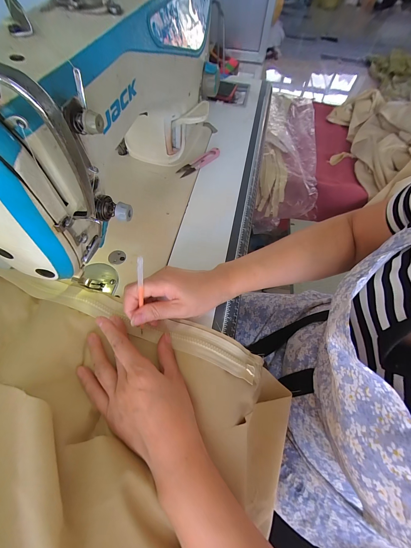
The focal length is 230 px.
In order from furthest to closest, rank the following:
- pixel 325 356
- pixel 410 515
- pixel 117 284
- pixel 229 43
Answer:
pixel 229 43 > pixel 117 284 > pixel 325 356 > pixel 410 515

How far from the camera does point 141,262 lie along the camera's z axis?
226 millimetres

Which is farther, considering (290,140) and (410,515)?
(290,140)

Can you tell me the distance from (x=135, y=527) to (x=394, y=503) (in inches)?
7.19

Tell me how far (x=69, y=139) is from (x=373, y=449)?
287 mm

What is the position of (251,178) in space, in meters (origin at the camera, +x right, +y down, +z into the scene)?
(0.086, -0.180, 0.442)

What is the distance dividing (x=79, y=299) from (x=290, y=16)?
2.51 m

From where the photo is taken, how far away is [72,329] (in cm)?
26.5

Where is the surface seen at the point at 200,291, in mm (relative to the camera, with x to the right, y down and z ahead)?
(-5, 20, 265)

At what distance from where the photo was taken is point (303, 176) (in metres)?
0.72

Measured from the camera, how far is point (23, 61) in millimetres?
154

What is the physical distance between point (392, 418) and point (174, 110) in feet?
1.41

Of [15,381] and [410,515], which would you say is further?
[15,381]

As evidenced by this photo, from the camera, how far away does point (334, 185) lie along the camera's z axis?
0.72 metres

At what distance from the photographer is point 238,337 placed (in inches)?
18.99

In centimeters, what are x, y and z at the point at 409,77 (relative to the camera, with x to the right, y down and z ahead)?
(159.8, -153.9, 183.1)

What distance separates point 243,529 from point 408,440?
136 millimetres

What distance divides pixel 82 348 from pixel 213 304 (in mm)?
156

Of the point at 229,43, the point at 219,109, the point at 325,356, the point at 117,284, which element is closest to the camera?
the point at 325,356

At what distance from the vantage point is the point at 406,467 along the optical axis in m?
0.15

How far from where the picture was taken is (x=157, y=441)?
0.20 m

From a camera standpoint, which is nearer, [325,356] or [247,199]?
[325,356]

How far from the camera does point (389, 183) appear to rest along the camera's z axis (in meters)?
0.68
